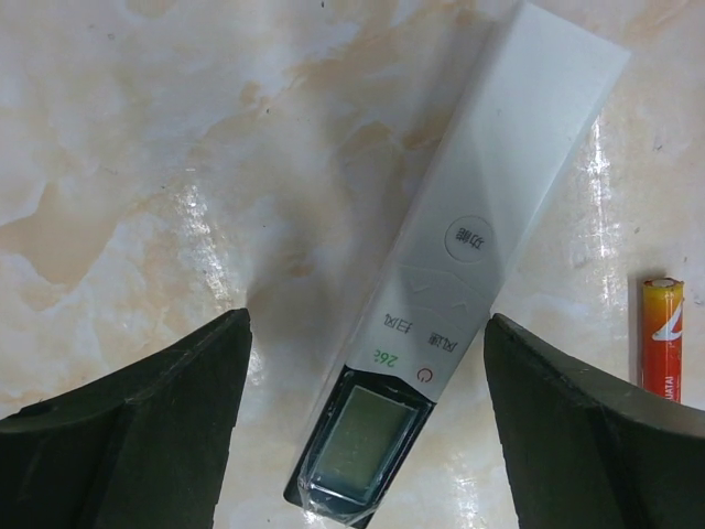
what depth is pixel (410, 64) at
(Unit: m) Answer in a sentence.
Pixel (410, 64) has a depth from the camera of 0.131 meters.
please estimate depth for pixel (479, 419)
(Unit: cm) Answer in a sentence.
The z-distance from the camera to pixel (479, 419) is 16.2 centimeters.
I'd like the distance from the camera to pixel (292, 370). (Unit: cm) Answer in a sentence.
In this image, the depth of pixel (292, 370) is roughly 16.1 centimeters.
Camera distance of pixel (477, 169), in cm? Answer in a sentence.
The distance between the lens and pixel (477, 169) is 11.4 centimeters.
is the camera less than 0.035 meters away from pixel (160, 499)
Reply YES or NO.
NO.
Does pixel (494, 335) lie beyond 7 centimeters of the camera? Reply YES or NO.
YES.
